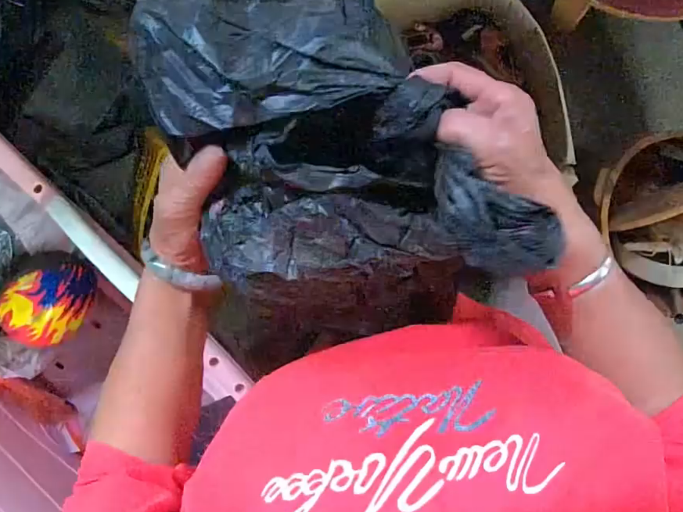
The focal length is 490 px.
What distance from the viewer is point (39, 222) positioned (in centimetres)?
76.4

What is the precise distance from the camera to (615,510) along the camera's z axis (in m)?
0.176

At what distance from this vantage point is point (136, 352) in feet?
1.073

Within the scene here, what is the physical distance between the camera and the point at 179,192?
0.304 meters

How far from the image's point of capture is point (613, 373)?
0.891 feet

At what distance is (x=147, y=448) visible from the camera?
0.315m

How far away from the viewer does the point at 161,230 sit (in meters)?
0.321

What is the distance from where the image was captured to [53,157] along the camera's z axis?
2.674 feet
